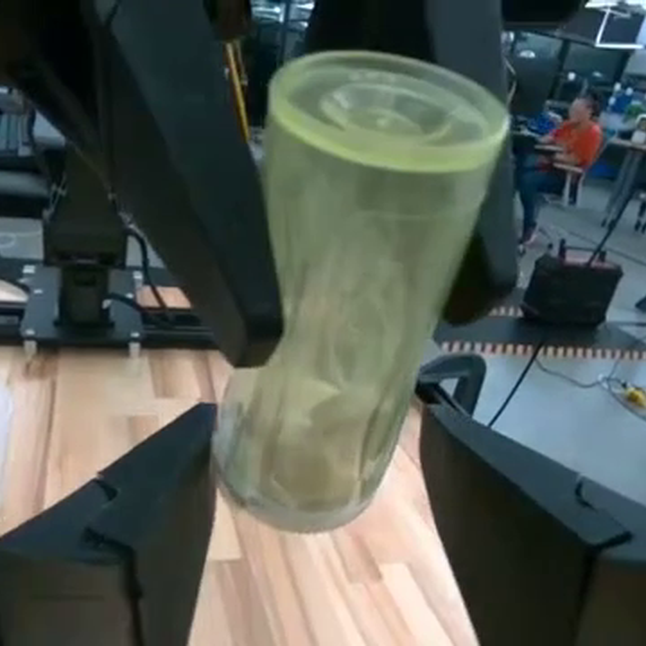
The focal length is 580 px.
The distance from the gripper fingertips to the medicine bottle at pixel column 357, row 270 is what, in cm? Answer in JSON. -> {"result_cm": 5.2}
